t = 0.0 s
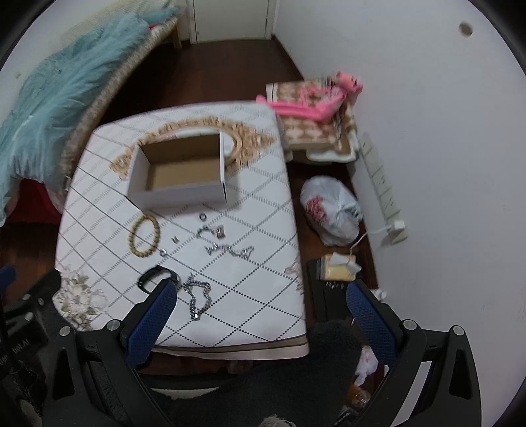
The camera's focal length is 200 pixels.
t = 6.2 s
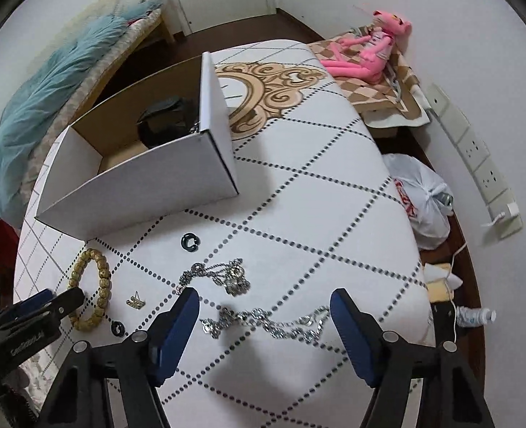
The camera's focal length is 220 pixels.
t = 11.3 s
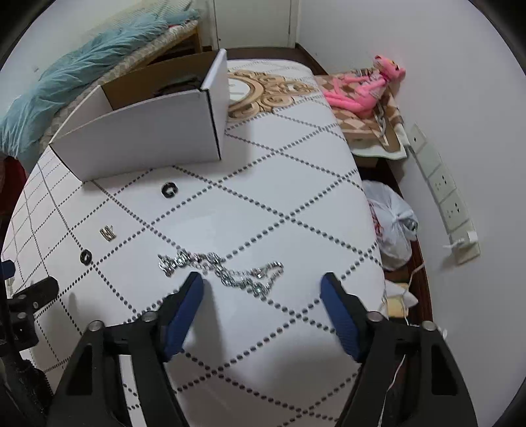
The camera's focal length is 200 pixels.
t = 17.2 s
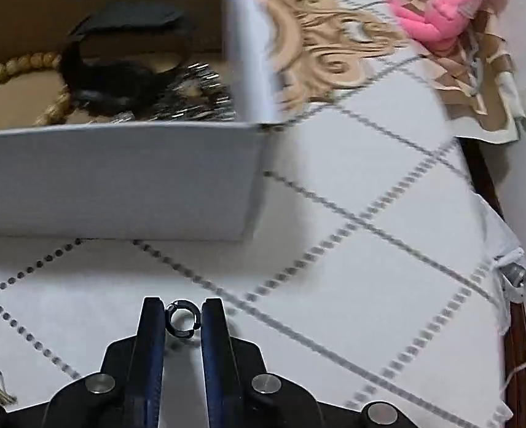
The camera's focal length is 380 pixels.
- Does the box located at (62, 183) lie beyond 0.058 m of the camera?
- Yes.
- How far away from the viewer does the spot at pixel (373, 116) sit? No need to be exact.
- 0.19 m.
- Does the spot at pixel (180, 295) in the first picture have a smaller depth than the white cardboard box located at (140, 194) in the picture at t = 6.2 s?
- No.
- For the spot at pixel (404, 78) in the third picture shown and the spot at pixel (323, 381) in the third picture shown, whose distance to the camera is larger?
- The spot at pixel (404, 78) in the third picture shown.
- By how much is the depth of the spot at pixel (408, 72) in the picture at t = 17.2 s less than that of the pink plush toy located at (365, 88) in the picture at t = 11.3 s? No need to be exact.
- 0.24 m.
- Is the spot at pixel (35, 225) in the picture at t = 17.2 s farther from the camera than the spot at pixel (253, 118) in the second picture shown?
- No.
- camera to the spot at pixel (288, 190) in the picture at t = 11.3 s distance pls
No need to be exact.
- 0.15 m.
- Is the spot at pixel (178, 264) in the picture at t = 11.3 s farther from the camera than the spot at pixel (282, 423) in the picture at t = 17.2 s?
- Yes.
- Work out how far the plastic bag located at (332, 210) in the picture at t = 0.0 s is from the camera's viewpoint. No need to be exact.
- 0.67 m.
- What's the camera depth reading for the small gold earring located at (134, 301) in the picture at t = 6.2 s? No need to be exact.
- 0.14 m.
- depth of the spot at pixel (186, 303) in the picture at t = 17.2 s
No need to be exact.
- 0.13 m.
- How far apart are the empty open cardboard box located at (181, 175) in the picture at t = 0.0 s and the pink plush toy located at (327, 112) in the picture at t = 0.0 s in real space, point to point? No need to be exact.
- 0.62 m.
